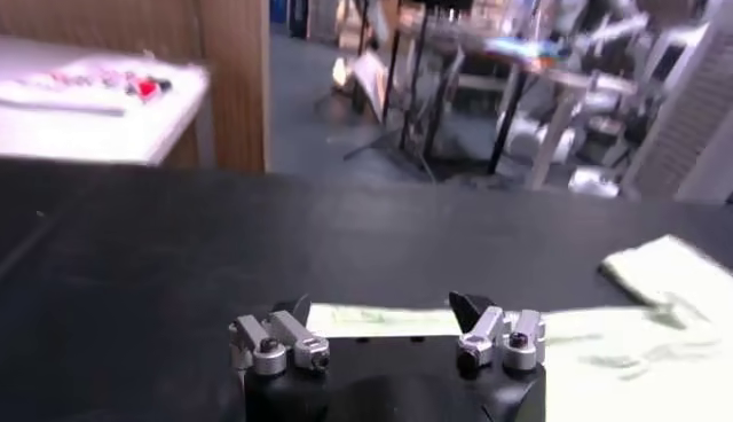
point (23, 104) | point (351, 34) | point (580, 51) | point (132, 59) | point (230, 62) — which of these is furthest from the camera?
point (351, 34)

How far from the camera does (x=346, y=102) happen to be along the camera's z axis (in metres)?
3.505

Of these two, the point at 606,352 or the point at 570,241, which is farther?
the point at 570,241

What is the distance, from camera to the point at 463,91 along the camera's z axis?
3.793 meters

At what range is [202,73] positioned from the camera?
0.820 m

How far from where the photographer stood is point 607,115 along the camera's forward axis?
1.508 meters

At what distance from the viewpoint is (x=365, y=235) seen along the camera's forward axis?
0.410m

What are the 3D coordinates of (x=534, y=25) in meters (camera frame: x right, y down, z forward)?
(1.170, -1.298, 2.608)

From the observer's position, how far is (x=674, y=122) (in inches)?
50.97

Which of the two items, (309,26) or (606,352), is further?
(309,26)

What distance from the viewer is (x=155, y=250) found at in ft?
1.125

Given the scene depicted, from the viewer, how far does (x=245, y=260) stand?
35.1cm

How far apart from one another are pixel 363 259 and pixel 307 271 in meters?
0.058

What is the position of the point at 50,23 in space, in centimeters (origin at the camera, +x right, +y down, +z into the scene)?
(-83.7, -49.9, 99.1)

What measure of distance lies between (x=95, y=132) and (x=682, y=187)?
157.5cm

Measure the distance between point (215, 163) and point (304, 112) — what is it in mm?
2140

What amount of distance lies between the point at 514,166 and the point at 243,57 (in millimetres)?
2282

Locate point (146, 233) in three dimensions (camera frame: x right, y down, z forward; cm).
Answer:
(-21.3, 2.0, 36.0)

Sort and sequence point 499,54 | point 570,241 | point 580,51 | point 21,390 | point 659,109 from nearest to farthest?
point 21,390 → point 570,241 → point 659,109 → point 499,54 → point 580,51

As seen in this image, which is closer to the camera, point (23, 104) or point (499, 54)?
point (23, 104)

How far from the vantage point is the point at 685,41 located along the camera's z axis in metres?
1.569

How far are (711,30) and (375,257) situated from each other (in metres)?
1.517

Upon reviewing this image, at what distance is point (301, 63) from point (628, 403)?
478.5 cm
